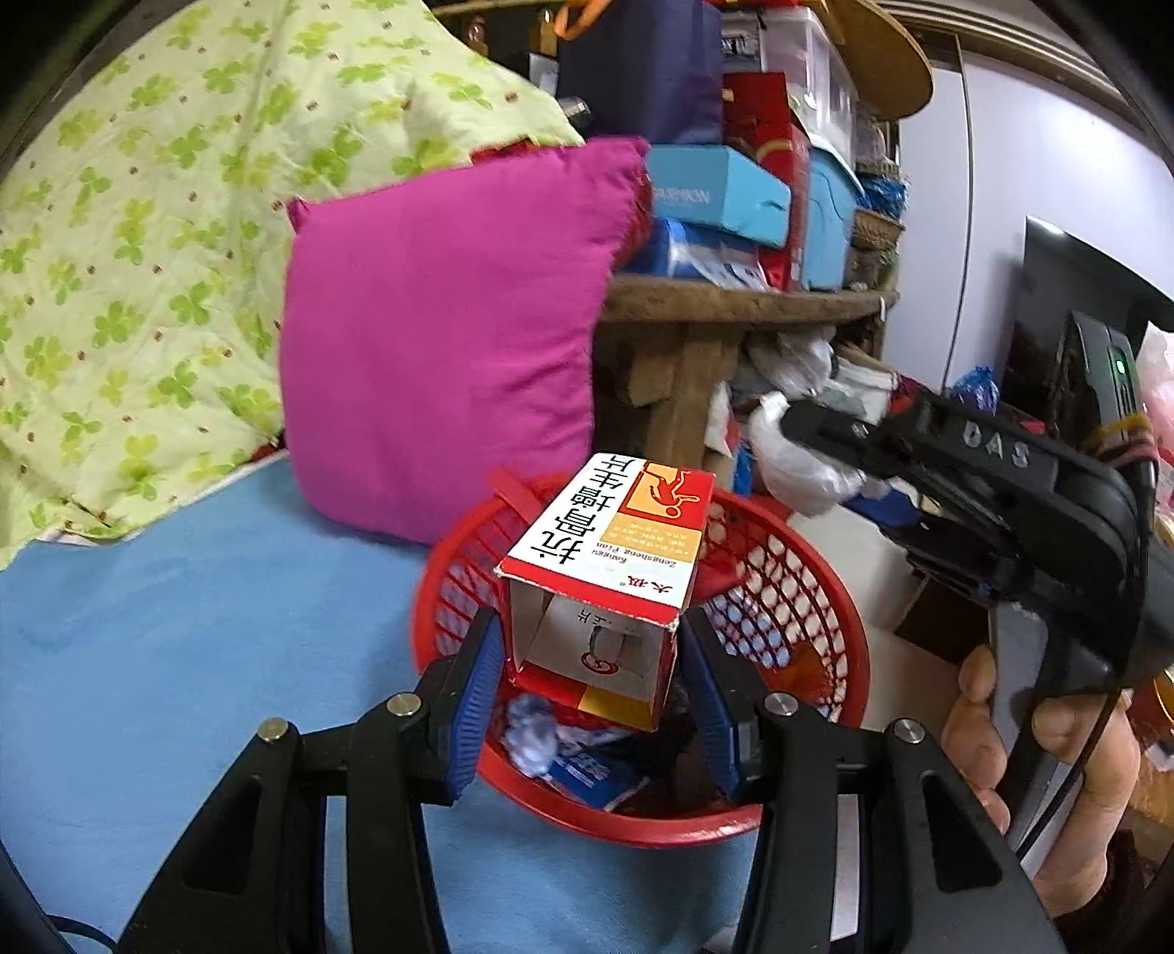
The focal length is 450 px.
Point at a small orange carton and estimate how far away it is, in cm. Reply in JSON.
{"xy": [601, 574], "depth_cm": 11.1}
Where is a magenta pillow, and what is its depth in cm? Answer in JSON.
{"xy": [446, 299], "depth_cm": 29.8}
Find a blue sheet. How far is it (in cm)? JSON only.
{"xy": [287, 614], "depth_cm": 34.8}
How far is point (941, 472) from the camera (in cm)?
10.9
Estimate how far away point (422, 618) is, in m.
0.196
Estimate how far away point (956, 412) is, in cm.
9.2
